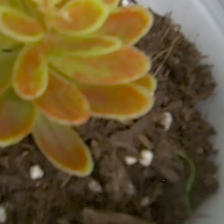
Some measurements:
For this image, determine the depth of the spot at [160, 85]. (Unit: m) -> approximately 0.096 m
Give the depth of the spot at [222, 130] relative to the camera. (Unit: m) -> approximately 0.094 m
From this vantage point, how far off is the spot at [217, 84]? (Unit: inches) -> approximately 3.9 in
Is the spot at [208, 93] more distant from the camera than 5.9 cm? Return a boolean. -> true
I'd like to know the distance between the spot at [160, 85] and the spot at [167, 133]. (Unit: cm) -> approximately 1.5 cm
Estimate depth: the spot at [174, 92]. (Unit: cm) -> approximately 9.7 cm
